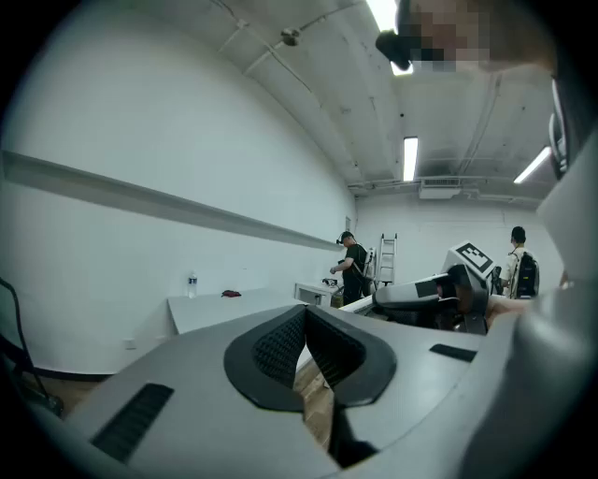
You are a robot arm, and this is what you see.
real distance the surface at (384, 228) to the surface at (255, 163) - 3.55 meters.
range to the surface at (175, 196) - 0.70 meters.
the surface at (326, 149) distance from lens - 2.31 meters.
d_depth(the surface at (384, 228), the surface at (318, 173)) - 1.29 meters.
